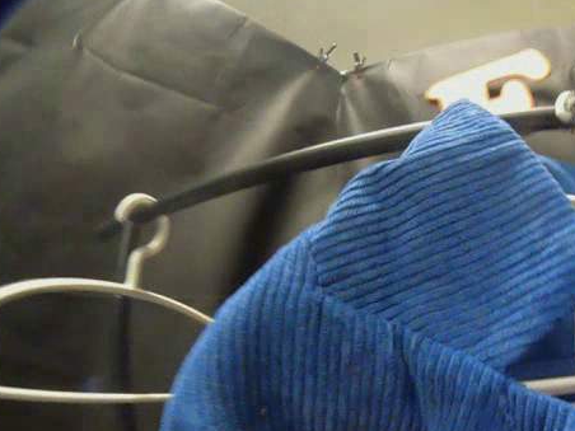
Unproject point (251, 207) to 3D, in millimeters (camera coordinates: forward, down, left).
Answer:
(690, -16, 62)

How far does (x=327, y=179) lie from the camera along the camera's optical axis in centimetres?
82.8

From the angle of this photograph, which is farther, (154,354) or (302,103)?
(302,103)

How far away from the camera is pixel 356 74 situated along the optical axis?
3.364 feet

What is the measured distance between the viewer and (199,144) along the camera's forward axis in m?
0.660

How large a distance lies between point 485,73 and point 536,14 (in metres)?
0.960

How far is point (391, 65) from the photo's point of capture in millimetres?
958

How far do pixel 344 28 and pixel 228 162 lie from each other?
1.464 m

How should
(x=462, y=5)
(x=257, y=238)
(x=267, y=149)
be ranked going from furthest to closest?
(x=462, y=5) > (x=267, y=149) > (x=257, y=238)

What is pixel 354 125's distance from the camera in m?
0.930

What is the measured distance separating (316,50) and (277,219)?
0.568 m

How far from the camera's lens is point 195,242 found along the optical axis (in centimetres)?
59.6

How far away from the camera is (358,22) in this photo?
1.749 m

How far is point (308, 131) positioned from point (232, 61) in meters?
0.248

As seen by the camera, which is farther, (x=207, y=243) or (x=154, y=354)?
(x=207, y=243)

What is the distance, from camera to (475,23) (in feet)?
4.586

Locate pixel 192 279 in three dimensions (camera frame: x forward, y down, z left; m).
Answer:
(0.570, 0.090, 0.139)
